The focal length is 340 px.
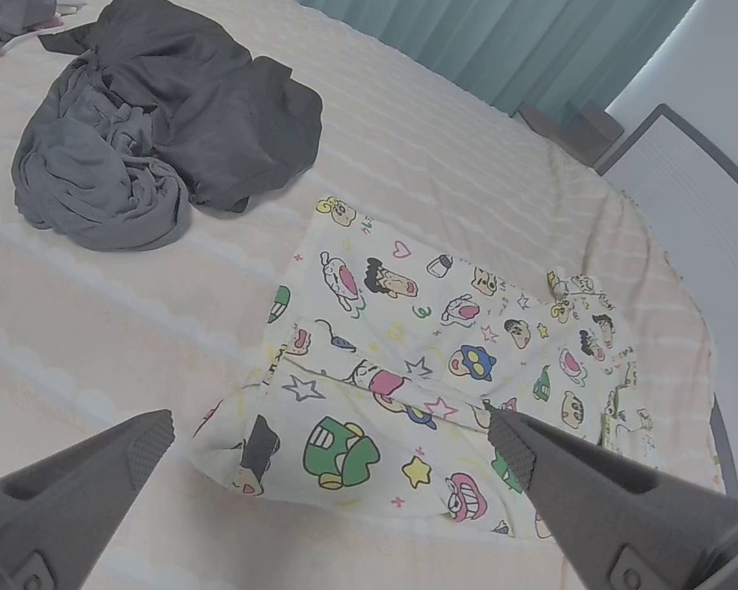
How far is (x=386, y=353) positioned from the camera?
0.956ft

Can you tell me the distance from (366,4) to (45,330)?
5.072 feet

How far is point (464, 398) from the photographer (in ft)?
0.91

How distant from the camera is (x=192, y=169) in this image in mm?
249

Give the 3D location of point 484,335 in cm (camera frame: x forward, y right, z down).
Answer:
(35.5, 12.3, 4.4)

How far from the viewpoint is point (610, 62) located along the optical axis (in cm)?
118.2

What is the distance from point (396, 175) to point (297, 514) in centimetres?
42.9

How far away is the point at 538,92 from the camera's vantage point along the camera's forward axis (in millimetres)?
1352

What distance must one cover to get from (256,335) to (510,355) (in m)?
0.27

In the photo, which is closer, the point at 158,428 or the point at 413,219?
the point at 158,428

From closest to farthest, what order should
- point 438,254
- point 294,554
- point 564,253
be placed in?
1. point 294,554
2. point 438,254
3. point 564,253

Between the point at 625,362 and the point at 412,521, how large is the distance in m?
0.46

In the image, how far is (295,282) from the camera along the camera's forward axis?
285 mm

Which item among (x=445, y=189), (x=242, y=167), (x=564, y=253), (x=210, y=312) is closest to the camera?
(x=210, y=312)

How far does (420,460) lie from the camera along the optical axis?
0.22 meters

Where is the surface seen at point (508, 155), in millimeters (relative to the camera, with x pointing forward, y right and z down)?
(823, 381, -359)

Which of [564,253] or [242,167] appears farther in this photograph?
[564,253]

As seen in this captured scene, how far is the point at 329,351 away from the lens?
0.24m

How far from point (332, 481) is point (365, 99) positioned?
2.073 feet

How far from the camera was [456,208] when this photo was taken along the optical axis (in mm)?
502

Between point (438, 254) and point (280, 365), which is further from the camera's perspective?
point (438, 254)

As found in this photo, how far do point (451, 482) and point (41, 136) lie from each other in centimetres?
43.5

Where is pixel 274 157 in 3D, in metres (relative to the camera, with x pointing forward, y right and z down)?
(0.308, -0.093, -0.136)
